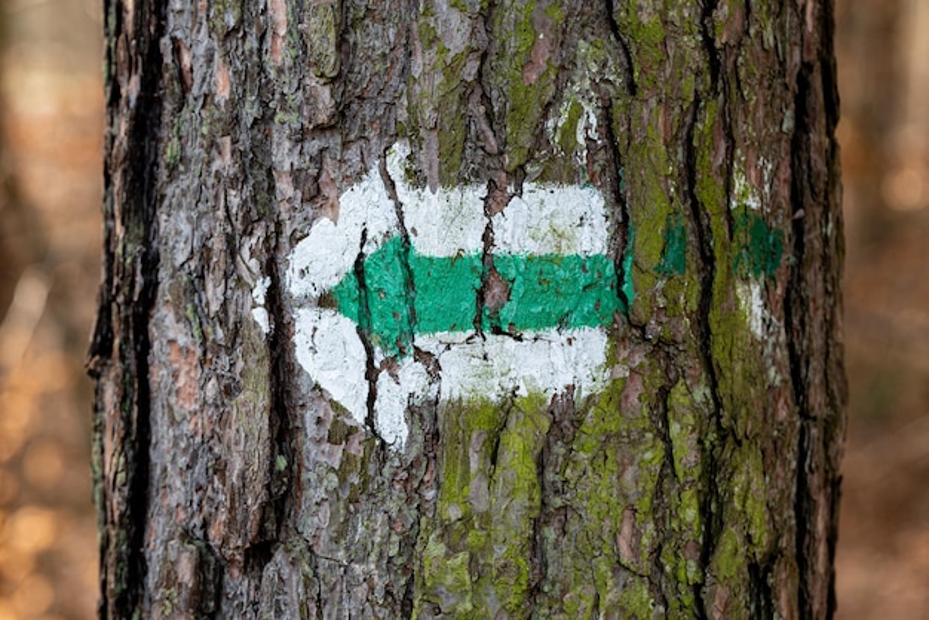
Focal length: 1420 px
Determine whether the painted trail marker is positioned at a distance of less than 1000 mm from the camera. -> yes
How far apart are the point at 667,24 and the painted trail marker at 447,294 in real space, point to point? Reply in plain English. -> A string stretched from the point at 667,24 to the painted trail marker at 447,294 would measure 152 mm.
From the camera, how far is the green paint stripe at 460,288? Reply in plain English. -> The depth of the green paint stripe at 460,288 is 619 mm.
Give me the range from the camera to the point at 242,361. Reply in plain English. -> From the viewpoint of this photo, the point at 242,361 is 640 mm away.
Please compute the straight-line distance between the green paint stripe at 460,288 and the point at 417,249. Reply in plain English. -> The point at 417,249 lies at a distance from the green paint stripe at 460,288 of about 25 mm.
camera to the point at 456,453 distance pls
Reply in plain English. -> The scene depth at the point at 456,453 is 624 mm.
